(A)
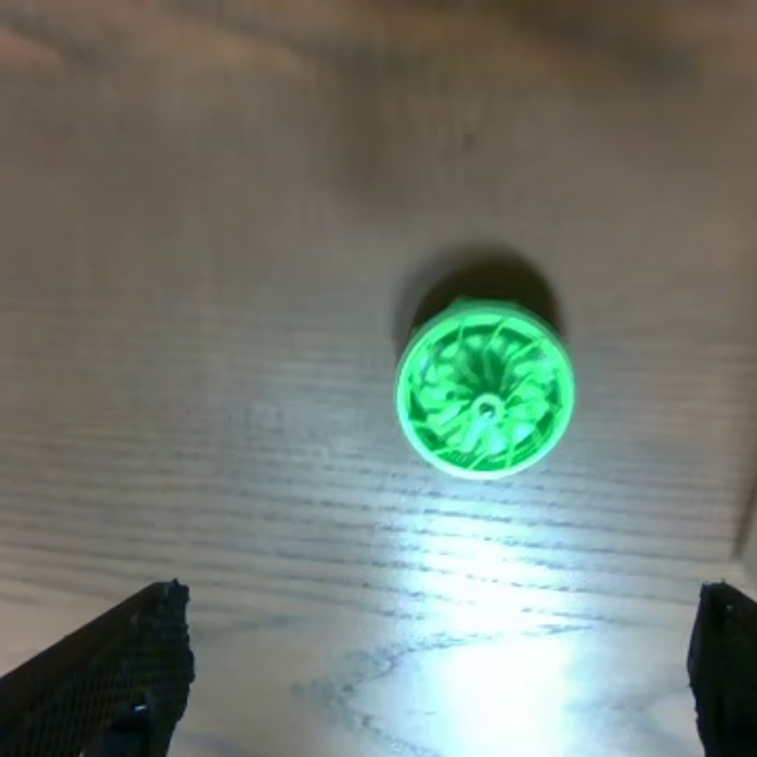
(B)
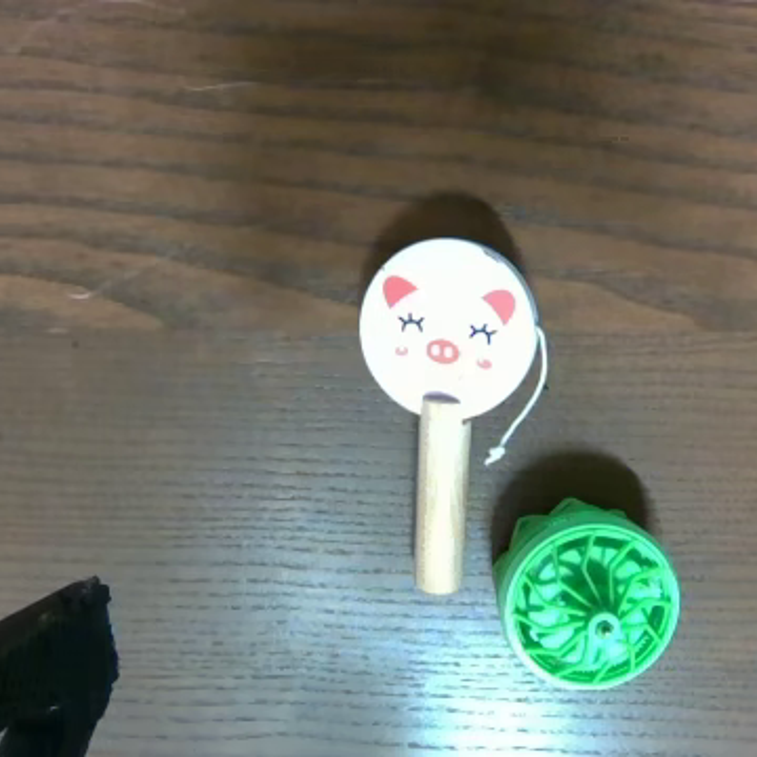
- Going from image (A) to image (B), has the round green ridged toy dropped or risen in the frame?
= dropped
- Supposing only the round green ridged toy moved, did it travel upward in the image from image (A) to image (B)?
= no
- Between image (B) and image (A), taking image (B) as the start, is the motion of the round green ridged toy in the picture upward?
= yes
